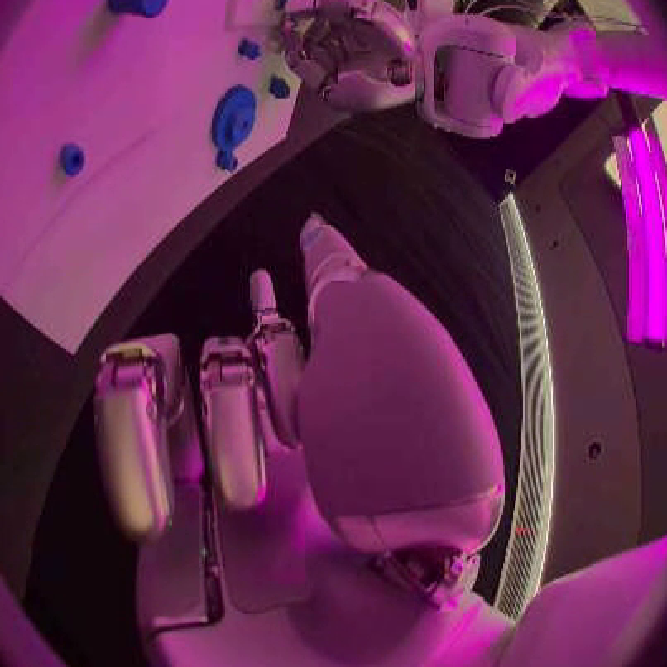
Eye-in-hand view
How far away from the viewer does the surface at x=431, y=194 sit, in cm? Just the number. -> 129.8
Tell me how far into the scene the surface at x=379, y=159 sits, measured from the camera. In cm, please. Just the number. -> 116.8
Going by depth from the camera, is the surface at x=464, y=302 the nearer one relative to the surface at x=186, y=197? True or false? -> false
Where along the depth axis is the surface at x=517, y=308, counting from the camera, in cm? Just the number. -> 140.8
From the camera, how far is the surface at x=507, y=409, in cm? Just the number. -> 105.1
